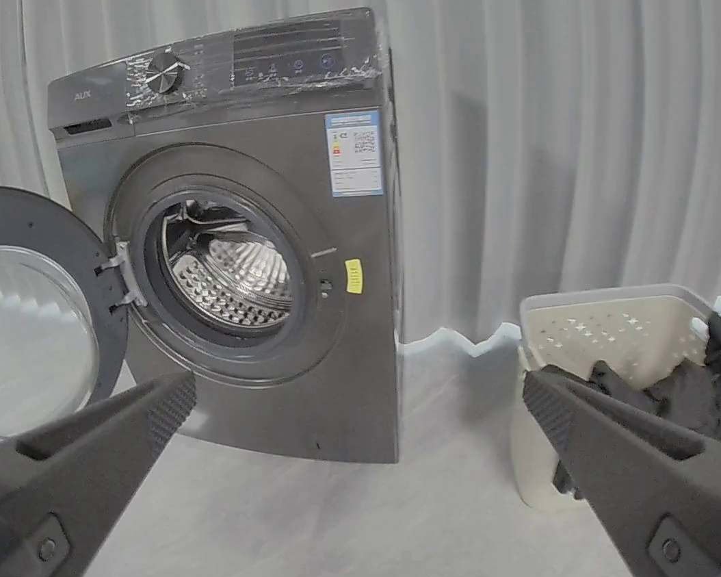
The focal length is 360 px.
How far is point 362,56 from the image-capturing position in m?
0.364

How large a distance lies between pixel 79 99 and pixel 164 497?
808 mm

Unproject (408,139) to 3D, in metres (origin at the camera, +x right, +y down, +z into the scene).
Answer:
(0.117, -0.347, 0.791)

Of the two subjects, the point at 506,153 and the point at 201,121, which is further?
the point at 506,153

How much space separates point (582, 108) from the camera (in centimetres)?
67.4

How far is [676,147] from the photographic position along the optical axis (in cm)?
72.0

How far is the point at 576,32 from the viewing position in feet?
1.942

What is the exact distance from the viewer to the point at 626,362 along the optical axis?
2.290 feet

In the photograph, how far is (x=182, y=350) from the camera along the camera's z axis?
656 mm

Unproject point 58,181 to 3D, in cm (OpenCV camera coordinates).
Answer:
(-107.1, -31.4, 98.1)

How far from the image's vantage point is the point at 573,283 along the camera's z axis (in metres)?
0.922

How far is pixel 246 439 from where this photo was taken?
0.775 metres

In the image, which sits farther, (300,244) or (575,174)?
(575,174)

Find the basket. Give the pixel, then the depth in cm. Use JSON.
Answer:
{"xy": [622, 330], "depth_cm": 66.1}

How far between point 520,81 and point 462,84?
0.155 metres

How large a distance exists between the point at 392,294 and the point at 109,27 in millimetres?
1049

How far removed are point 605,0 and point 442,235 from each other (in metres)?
0.759

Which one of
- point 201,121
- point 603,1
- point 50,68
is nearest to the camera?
point 201,121
